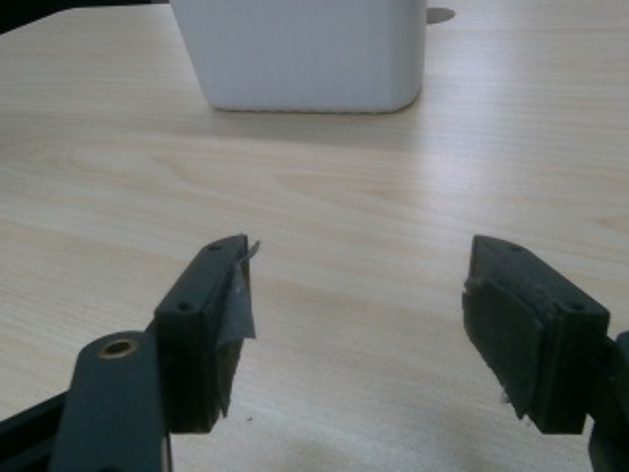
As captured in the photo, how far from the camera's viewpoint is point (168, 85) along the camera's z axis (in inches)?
13.51

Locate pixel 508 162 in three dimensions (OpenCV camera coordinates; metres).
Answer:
(0.095, -0.036, 0.207)

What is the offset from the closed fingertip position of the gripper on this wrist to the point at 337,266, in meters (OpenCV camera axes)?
(-0.001, 0.006, 0.061)

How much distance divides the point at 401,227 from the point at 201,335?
13.0cm

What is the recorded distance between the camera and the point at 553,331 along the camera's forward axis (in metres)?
0.07

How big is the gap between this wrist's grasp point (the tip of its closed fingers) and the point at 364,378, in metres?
0.05

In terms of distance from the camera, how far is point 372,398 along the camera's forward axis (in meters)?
0.13

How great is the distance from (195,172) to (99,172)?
0.06m

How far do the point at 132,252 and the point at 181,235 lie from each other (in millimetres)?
23

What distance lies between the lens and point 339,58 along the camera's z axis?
9.37 inches

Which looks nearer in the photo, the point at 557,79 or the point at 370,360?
the point at 370,360

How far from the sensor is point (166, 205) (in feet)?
0.73

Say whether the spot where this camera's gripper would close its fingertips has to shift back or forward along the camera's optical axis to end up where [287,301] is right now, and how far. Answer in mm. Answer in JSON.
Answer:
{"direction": "forward", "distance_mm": 51}

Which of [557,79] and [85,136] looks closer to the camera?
[557,79]

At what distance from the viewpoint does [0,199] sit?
250mm

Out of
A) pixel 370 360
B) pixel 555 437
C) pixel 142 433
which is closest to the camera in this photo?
pixel 142 433

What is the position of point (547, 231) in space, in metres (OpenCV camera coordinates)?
(0.094, -0.002, 0.170)

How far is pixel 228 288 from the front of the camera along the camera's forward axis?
0.08 meters

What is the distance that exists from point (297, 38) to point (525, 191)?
0.14 meters

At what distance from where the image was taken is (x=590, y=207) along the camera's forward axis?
0.576 feet

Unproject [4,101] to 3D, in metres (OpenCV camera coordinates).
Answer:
(-0.266, -0.116, 0.368)

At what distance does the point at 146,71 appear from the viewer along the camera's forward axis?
1.230ft

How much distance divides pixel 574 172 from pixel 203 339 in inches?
7.54

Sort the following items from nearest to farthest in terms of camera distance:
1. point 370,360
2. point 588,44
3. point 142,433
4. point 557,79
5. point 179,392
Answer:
point 142,433
point 179,392
point 370,360
point 557,79
point 588,44

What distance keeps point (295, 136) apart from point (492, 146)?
110 millimetres

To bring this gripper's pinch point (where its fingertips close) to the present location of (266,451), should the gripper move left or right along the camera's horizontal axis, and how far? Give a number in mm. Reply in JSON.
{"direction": "left", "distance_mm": 24}

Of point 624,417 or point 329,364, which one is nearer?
point 624,417
